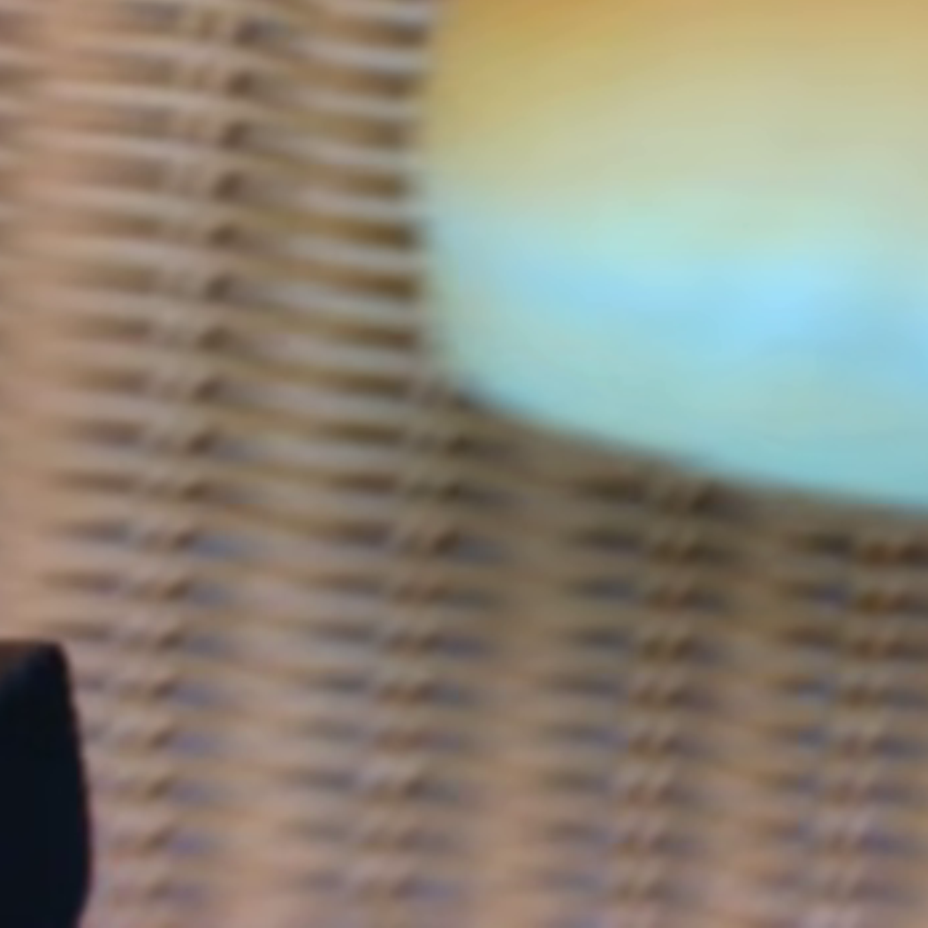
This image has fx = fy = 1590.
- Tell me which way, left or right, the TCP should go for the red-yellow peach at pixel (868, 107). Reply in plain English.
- Horizontally, the red-yellow peach at pixel (868, 107) is offset from the gripper to the right.
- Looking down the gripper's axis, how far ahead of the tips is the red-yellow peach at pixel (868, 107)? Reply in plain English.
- Projected onto the approach axis, the distance from the fingertips to the red-yellow peach at pixel (868, 107) comes to 1.2 cm.
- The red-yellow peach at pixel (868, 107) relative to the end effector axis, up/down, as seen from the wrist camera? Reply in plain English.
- On the wrist cam picture, the red-yellow peach at pixel (868, 107) is away from where the fingers aim, vertically, by 4.3 cm up.
